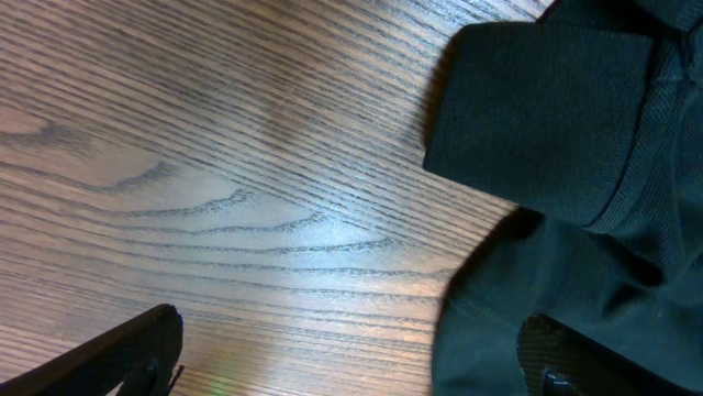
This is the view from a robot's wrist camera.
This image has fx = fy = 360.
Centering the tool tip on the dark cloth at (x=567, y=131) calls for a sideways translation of 6.9 cm right.
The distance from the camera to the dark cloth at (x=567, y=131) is 11.3 cm.
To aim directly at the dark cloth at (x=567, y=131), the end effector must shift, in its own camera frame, up.
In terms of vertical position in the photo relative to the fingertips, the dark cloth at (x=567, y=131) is further up.
